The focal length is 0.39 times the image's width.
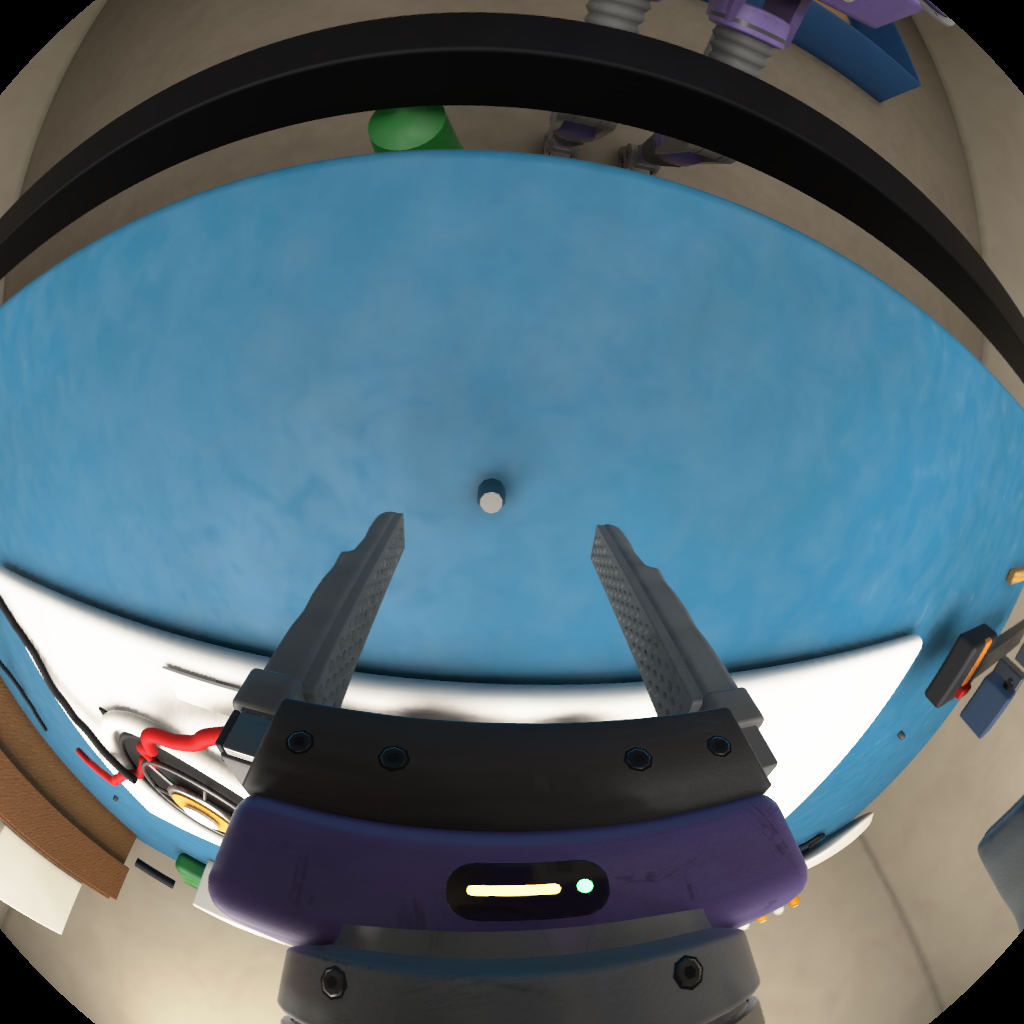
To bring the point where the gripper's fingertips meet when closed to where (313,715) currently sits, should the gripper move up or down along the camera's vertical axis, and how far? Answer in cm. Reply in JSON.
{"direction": "down", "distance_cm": 2.3}

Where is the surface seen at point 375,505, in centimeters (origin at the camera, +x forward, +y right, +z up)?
(22.3, -8.0, 0.4)

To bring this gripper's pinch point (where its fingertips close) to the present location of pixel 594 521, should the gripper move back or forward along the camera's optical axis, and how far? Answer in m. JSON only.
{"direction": "forward", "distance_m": 0.065}

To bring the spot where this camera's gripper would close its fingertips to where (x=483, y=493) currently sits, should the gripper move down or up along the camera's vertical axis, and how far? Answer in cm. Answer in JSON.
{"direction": "up", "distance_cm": 2.0}

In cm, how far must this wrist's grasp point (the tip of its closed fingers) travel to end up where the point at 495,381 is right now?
8.5

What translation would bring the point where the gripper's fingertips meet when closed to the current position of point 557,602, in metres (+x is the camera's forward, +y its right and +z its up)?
(0.085, 0.035, -0.048)

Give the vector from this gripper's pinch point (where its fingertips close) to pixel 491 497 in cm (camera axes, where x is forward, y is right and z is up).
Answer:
(3.7, -0.5, 1.8)

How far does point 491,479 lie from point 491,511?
0.065 feet

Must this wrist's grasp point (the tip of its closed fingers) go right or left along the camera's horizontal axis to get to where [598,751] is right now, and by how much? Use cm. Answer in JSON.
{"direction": "right", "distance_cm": 1.9}

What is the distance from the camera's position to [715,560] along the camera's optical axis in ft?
0.812

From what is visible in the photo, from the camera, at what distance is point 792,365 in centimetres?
19.8

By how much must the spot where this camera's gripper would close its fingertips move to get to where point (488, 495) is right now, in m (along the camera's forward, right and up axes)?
(0.037, -0.007, 0.019)

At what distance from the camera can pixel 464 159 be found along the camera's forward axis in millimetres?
152

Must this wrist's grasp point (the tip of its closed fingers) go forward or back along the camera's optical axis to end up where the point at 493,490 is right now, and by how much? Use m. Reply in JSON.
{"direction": "forward", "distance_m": 0.038}

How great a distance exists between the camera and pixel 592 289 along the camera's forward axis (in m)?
0.183

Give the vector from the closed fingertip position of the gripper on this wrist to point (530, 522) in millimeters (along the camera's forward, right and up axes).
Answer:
(63, 16, 4)

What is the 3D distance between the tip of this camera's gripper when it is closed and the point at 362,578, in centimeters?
6.9

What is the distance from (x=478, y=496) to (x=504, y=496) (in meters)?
0.014

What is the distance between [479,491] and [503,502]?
14 millimetres

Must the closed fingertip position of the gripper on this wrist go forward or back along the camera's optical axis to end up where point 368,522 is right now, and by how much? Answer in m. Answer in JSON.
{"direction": "forward", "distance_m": 0.059}
